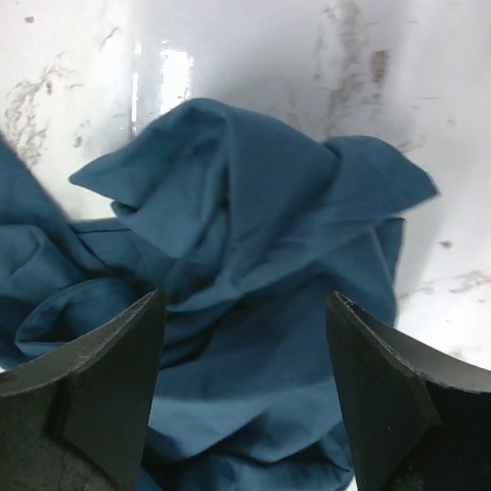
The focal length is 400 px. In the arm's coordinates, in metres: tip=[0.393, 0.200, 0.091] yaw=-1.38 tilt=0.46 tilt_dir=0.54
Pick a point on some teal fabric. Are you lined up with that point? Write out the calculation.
Teal fabric: at (249, 219)
Spot straight below the gripper: (251, 277)
Gap right in the picture ≈ -0.001 m
Gap up in the picture ≈ 0.027 m
Picture right, in the arm's axes = (cos(yaw), sin(yaw)) = (cos(-1.38), sin(-1.38)) = (0.190, -0.982)
Picture up, in the arm's axes = (-sin(yaw), cos(yaw)) = (0.982, 0.190)
Move = gap right × picture right + gap up × picture up = -0.001 × (0.190, -0.982) + 0.027 × (0.982, 0.190) = (0.026, 0.006) m
Goal = tip + move = (0.393, 0.200) + (0.026, 0.006) = (0.419, 0.206) m
Length of the move = √(0.026² + 0.006²) = 0.027 m
Lined up (within 0.02 m)? 0.027 ≥ 0.02, so no
